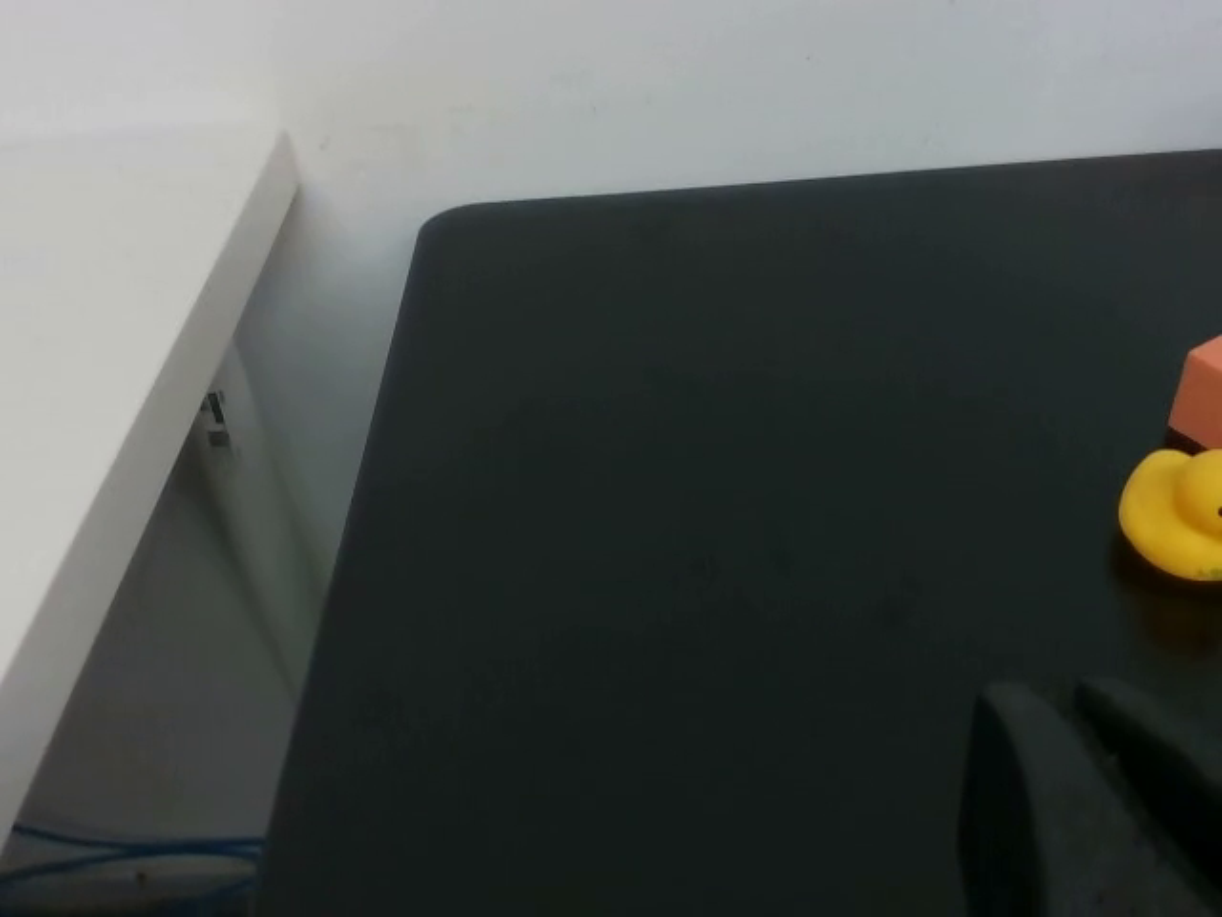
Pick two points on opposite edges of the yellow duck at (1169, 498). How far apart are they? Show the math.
Real size ≈ 5.0 cm
Edges: (1169, 449), (1169, 575)
Size in pixels = 575 - 449 = 126 px
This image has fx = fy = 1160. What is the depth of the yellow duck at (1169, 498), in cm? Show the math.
Depth = focal length * real size / size in pixels = 1160 * 5.0 / 126 = 46.0 cm
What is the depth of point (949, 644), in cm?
41.6
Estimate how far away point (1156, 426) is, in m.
0.50
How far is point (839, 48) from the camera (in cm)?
66.5
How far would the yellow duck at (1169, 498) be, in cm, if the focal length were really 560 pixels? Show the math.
Depth = focal length * real size / size in pixels = 560 * 5.0 / 126 = 22.2 cm
